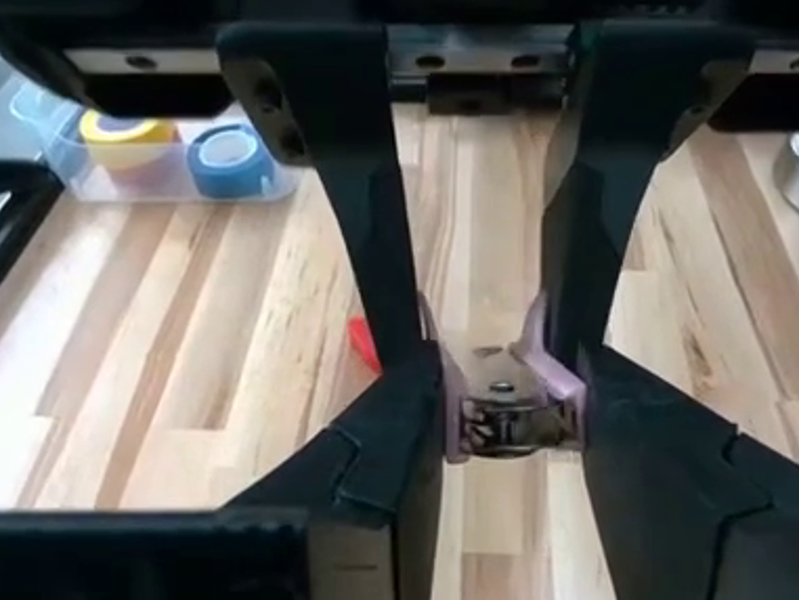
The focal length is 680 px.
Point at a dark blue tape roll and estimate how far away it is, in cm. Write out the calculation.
Pixel: (229, 160)
Edge pixels: (230, 124), (230, 198)
Apparent size = 198 - 124 = 74 px
Real size ≈ 5.8 cm
Distance from the camera = focal length × real size / apparent size = 680 × 5.8 / 74 = 53.3 cm
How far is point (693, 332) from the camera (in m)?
0.427
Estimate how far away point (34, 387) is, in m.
0.402
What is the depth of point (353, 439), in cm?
7.2
